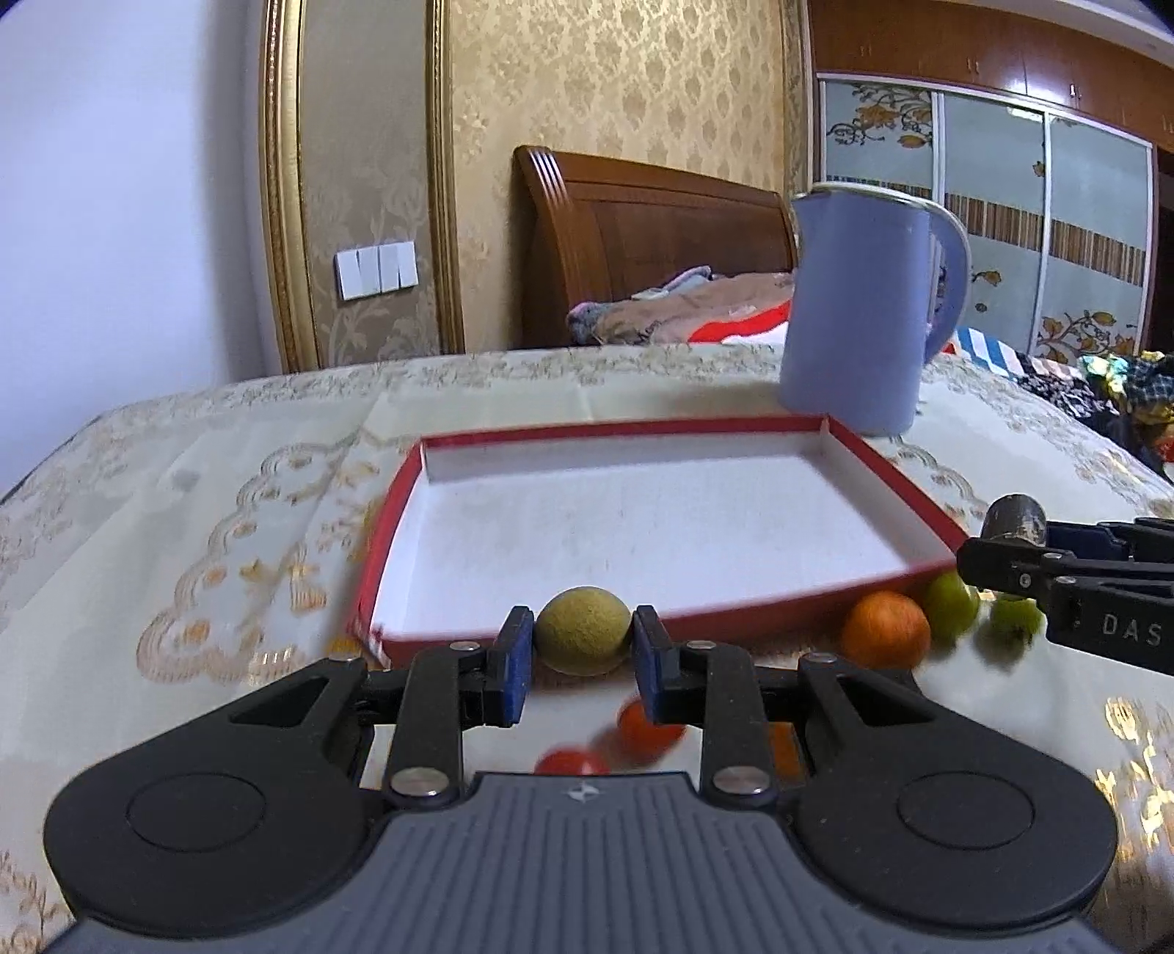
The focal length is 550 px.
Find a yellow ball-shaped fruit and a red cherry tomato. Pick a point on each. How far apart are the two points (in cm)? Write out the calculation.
Yellow ball-shaped fruit: pixel (580, 630), depth ~ 13.9 cm
Red cherry tomato: pixel (646, 740), depth ~ 18.7 cm
Difference across the image ~ 6.1 cm
Depth difference = 18.7 - 13.9 = 4.8 cm
Distance = sqrt(difference across the image**2 + depth difference**2) = sqrt(6.1**2 + 4.8**2) = 7.8 cm
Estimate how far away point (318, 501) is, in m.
0.362
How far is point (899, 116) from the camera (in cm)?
243.9
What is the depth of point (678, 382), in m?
0.570
